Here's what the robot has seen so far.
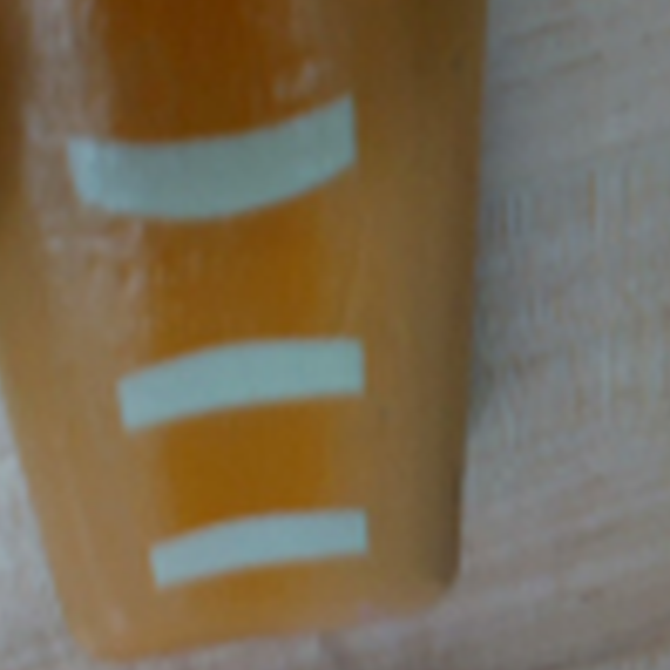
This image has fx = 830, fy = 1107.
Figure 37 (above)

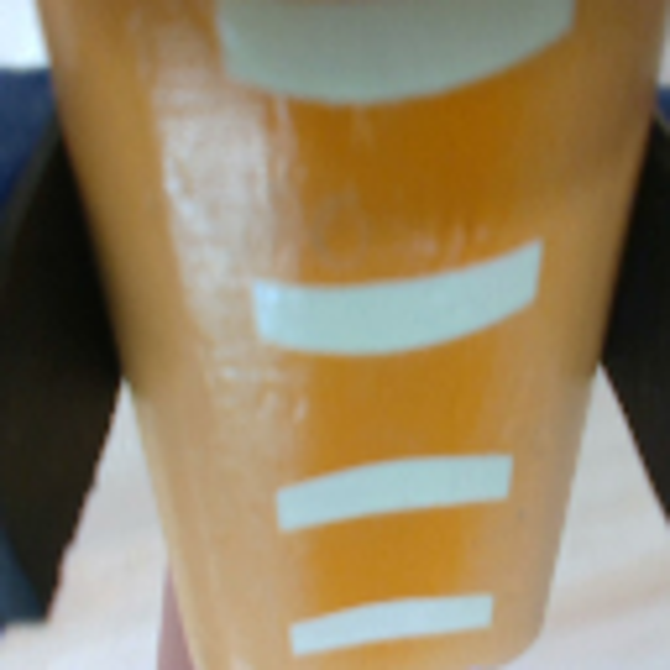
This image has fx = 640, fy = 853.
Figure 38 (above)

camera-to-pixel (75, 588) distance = 28.1 centimetres
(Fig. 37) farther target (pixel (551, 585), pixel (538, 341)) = Pixel (551, 585)
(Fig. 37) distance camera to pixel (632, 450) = 11.0 centimetres
